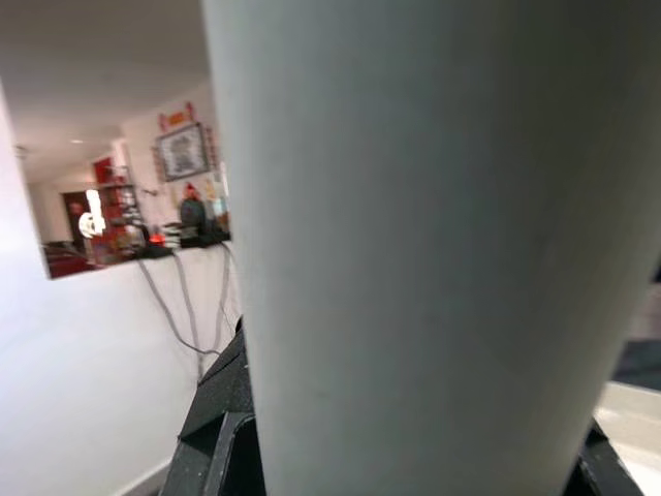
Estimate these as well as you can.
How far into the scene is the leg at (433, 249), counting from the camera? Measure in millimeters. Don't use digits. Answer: forty-eight millimetres
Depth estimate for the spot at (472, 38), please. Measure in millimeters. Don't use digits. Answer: thirty-nine millimetres
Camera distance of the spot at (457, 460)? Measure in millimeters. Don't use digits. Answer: fifty-one millimetres
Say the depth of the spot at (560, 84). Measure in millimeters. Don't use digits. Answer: forty millimetres
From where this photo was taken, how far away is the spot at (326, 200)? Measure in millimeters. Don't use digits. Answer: forty-eight millimetres
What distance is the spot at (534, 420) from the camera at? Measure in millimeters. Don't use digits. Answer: forty-eight millimetres
